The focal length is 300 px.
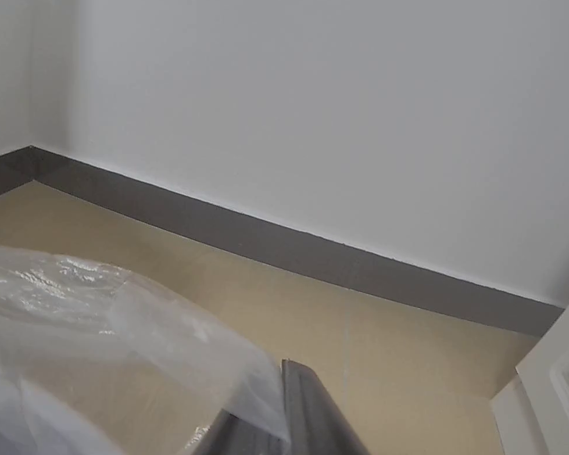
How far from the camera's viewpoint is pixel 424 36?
0.374 m

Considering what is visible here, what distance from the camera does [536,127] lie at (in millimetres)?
393

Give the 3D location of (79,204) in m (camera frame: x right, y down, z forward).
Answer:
(-0.462, -0.047, 0.594)

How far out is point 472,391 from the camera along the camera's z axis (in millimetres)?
421

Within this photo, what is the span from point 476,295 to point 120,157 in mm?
779

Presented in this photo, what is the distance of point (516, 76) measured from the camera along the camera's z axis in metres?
0.367

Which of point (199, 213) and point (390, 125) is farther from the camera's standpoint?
point (199, 213)

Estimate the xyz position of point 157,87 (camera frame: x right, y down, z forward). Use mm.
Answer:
(-227, -249, 479)

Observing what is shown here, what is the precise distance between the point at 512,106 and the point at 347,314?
449 mm

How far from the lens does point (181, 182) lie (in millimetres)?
558

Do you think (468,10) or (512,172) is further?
(512,172)

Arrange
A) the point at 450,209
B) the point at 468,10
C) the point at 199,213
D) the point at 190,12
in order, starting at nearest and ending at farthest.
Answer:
the point at 468,10 → the point at 190,12 → the point at 450,209 → the point at 199,213

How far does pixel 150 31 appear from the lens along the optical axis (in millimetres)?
433

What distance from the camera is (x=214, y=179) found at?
542mm

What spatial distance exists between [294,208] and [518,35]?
47.5 cm

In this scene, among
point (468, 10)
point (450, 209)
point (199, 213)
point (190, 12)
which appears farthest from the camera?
point (199, 213)

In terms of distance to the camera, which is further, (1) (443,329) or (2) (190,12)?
(1) (443,329)

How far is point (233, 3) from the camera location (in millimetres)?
396

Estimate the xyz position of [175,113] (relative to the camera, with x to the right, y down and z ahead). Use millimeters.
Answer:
(-194, -203, 496)

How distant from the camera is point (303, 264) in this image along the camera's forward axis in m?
0.581

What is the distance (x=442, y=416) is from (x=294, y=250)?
1.224 feet

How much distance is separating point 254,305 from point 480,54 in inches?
21.20

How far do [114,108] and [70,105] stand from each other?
0.126m
